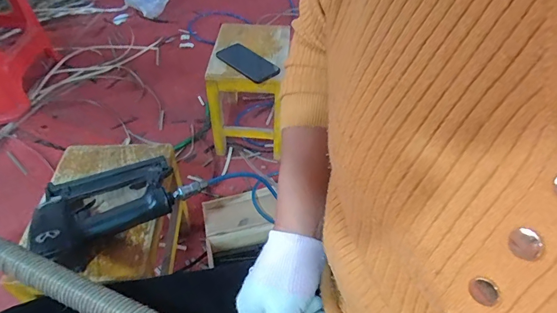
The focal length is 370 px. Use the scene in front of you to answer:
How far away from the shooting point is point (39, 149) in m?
1.030

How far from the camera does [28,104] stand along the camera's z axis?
109.5 centimetres

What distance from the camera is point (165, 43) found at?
4.791 feet

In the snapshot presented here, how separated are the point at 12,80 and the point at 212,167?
2.180 feet

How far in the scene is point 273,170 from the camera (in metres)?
0.995

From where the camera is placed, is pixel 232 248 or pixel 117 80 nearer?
pixel 232 248

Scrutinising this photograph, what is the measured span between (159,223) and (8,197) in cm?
58.2

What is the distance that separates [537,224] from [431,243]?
42mm

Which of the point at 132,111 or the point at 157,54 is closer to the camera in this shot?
the point at 132,111

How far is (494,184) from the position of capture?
153mm

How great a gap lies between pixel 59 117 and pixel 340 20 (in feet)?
3.743

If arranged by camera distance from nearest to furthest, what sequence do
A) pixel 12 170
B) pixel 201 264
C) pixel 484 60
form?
pixel 484 60
pixel 201 264
pixel 12 170

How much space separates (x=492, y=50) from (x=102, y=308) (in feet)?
1.153

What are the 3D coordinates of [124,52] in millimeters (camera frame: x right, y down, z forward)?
(-580, -392, 1388)

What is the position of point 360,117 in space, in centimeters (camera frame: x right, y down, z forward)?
(4.2, -2.0, 18.7)

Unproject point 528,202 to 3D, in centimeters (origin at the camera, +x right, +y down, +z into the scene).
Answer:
(9.8, 1.8, 14.5)

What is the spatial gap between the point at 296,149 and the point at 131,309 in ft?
0.684

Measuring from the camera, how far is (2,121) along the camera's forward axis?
107.0cm

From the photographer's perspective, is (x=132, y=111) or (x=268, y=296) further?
(x=132, y=111)

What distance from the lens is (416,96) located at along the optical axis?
166mm

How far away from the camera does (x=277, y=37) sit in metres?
1.002

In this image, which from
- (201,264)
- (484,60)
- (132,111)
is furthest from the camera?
(132,111)

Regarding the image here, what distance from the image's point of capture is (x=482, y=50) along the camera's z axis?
0.489 feet
